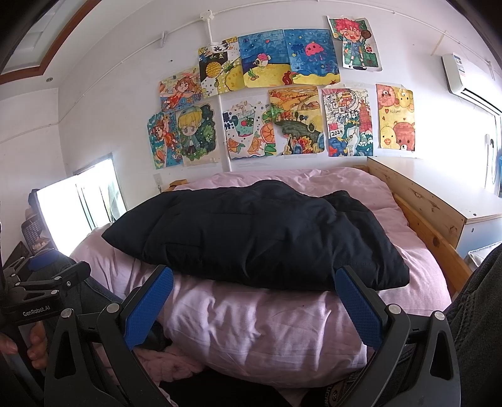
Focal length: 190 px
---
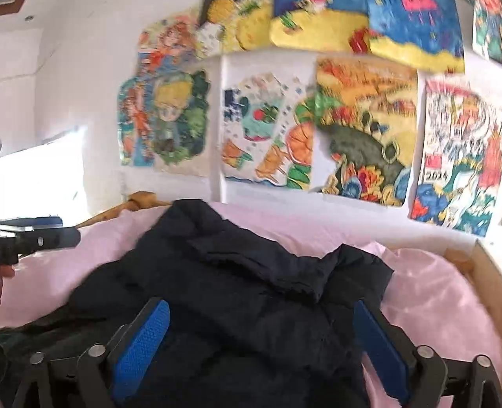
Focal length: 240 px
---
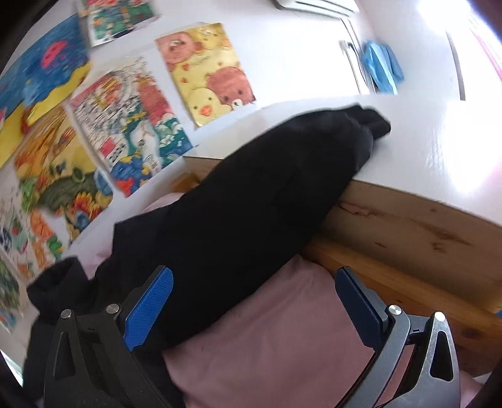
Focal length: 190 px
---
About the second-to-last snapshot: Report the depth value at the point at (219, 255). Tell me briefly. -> 0.391 meters or so.
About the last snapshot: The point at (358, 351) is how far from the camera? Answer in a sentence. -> I'd estimate 0.118 meters.
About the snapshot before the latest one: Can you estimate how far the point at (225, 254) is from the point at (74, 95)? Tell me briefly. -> Looks like 1.397 meters.
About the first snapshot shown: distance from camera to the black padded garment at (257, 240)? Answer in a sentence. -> Its depth is about 0.242 meters.
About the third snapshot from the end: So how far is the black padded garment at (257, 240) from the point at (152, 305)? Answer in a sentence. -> The distance is about 0.171 meters.
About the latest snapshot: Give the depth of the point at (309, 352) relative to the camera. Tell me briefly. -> 0.137 meters.
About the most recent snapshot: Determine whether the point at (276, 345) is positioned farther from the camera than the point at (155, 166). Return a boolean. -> False
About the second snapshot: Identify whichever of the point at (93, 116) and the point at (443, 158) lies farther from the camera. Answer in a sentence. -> It would be the point at (93, 116).
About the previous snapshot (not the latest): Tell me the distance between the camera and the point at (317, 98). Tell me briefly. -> Roughly 0.546 meters.
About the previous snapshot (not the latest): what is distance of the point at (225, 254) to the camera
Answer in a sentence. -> It's about 0.389 meters away.
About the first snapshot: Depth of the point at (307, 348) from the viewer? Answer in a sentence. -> I'd say 0.211 meters.
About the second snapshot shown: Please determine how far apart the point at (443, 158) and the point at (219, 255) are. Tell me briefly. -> Roughly 0.557 meters in a straight line.
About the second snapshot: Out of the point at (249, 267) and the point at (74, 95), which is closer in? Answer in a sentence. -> It looks like the point at (249, 267) is nearer.
